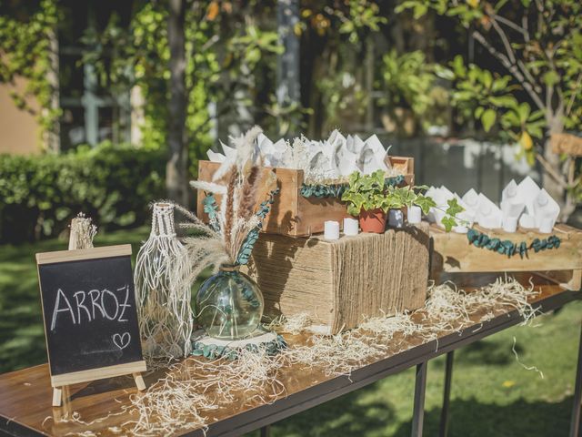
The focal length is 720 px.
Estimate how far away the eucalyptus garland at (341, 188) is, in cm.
219.7
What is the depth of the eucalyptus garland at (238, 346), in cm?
196.2
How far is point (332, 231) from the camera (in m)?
2.158
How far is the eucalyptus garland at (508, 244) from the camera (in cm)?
272.1
